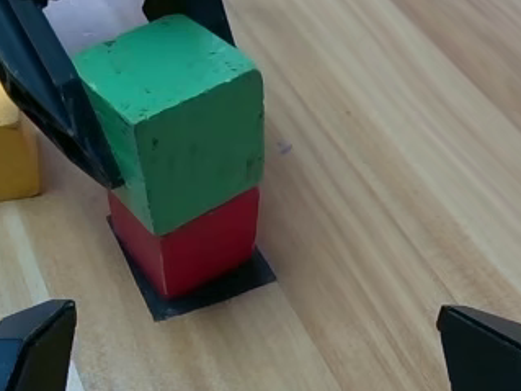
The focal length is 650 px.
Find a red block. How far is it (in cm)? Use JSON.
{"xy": [182, 260], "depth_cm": 22.7}
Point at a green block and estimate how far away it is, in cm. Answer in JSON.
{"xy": [173, 94], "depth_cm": 17.5}
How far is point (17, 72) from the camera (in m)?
0.18
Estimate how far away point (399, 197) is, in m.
0.27
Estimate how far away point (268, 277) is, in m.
0.25
